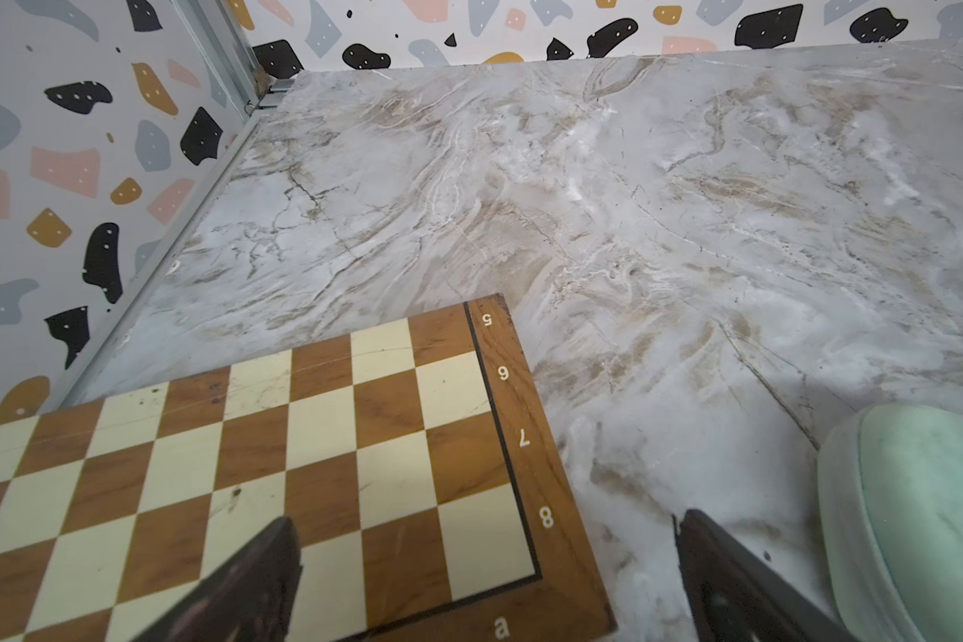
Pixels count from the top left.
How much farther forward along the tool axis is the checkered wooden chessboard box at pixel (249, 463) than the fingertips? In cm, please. 3.9 cm.
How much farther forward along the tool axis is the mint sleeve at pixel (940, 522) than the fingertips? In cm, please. 0.9 cm.
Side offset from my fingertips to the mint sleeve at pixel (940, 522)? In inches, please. Right: 5.0 in.
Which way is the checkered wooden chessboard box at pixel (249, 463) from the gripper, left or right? Left.
